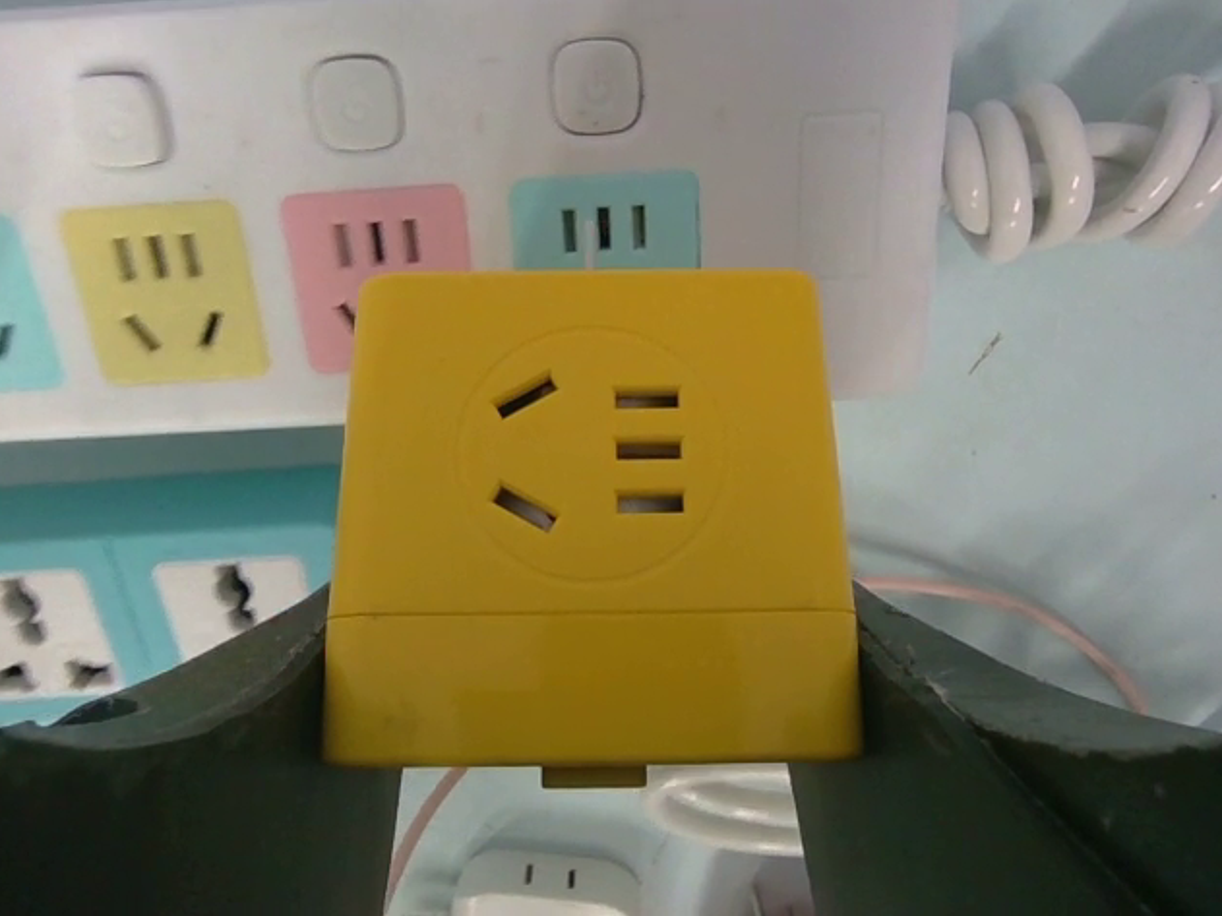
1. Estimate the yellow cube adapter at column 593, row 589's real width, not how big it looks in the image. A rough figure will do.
Roughly 6 cm
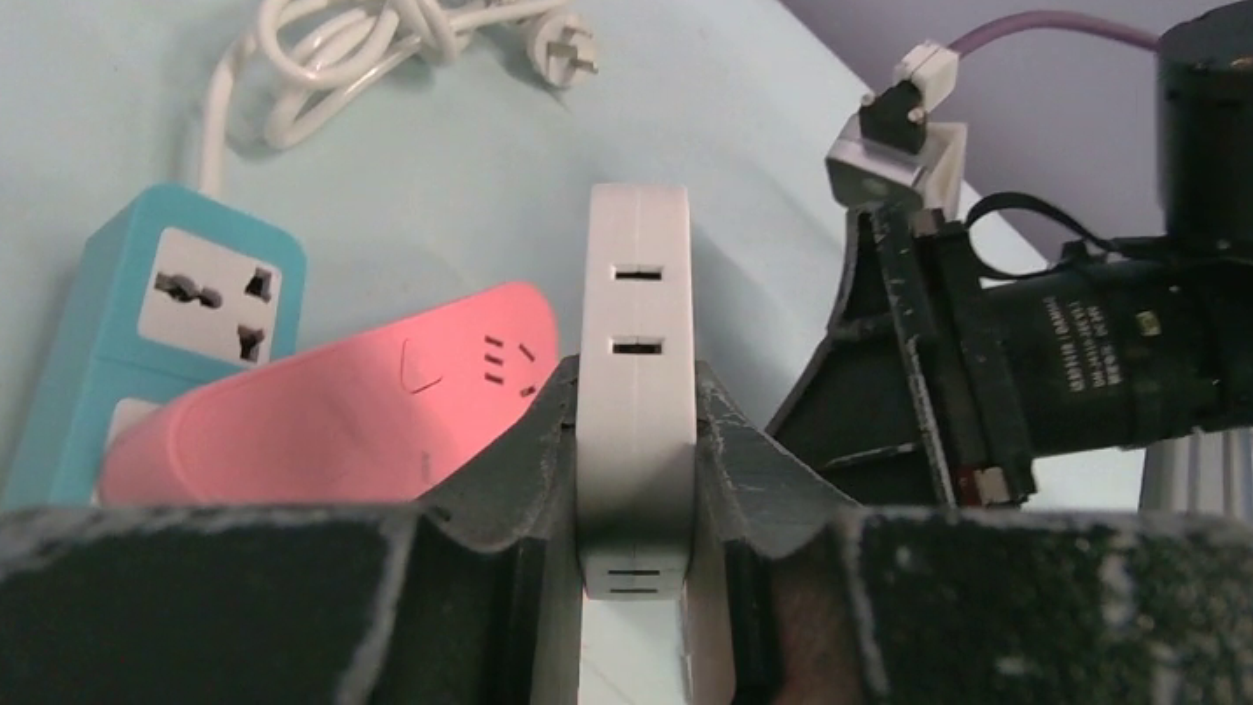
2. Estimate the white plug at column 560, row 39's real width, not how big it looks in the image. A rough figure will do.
Roughly 3 cm
